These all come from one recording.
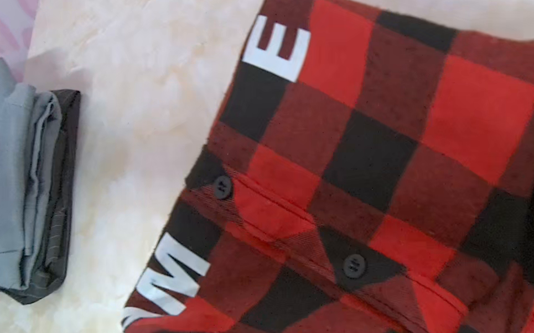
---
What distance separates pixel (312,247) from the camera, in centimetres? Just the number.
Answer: 18.7
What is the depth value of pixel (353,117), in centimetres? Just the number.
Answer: 17.7
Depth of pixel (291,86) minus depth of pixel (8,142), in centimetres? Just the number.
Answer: -26.6
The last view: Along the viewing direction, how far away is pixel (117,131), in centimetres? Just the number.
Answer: 44.9
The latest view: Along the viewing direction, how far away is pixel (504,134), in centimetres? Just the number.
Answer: 13.7
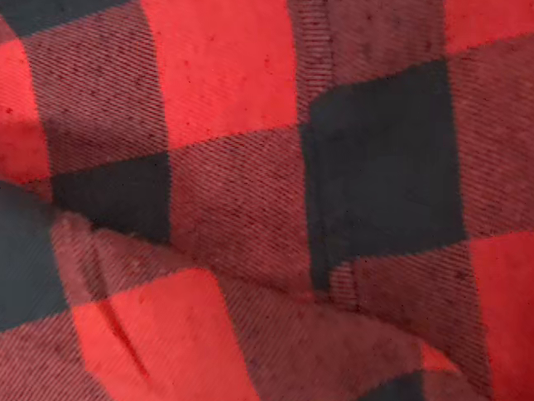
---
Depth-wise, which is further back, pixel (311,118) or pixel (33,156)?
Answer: pixel (33,156)
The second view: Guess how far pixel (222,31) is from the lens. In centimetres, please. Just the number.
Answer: 13.6
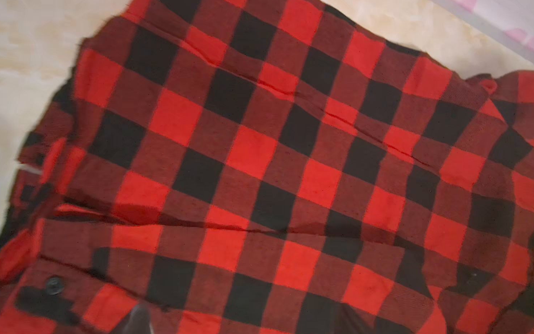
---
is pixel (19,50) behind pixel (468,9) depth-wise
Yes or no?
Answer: no
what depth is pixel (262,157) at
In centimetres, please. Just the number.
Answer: 24.1
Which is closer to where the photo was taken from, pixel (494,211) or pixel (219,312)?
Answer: pixel (219,312)
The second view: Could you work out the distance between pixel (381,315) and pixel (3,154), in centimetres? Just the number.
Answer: 11.4
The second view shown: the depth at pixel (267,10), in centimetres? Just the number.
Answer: 13.1
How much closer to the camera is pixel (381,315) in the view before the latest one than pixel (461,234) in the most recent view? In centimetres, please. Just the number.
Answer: 16.3
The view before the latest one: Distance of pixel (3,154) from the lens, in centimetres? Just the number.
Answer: 16.1
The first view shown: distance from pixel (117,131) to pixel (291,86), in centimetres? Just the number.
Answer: 30.4
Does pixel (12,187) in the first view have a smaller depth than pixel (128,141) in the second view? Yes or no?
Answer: no
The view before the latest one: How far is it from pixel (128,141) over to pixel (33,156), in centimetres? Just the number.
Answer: 3.2
